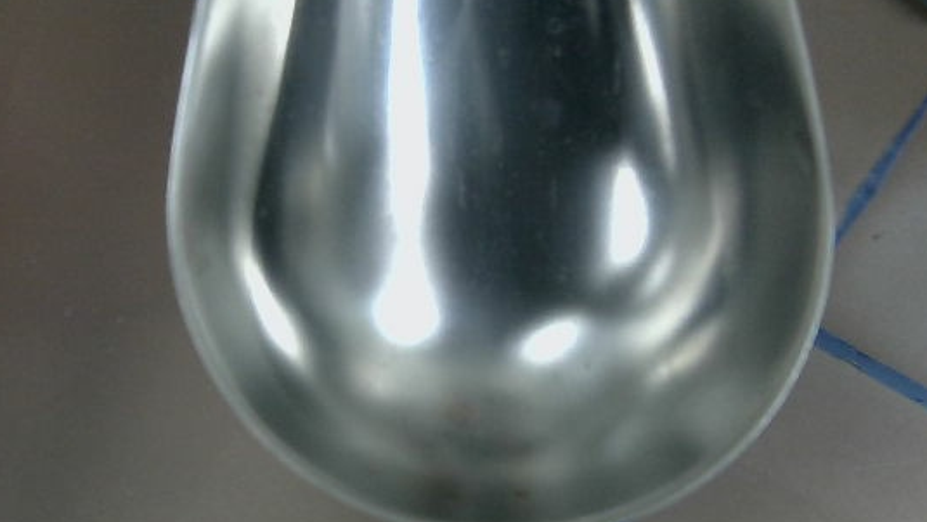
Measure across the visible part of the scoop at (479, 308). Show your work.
Actual span ~ 11.5 cm
Edges: (184, 308), (820, 308)
Span in pixels = 820 - 184 = 636 px
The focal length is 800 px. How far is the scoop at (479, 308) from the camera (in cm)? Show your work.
Depth = focal length * actual span / span in pixels = 800 * 11.5 / 636 = 14.5 cm
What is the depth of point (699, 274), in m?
0.14
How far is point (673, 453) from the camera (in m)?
0.13
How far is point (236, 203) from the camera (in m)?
0.14
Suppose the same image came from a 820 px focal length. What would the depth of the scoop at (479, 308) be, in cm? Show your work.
Depth = focal length * actual span / span in pixels = 820 * 11.5 / 636 = 14.8 cm
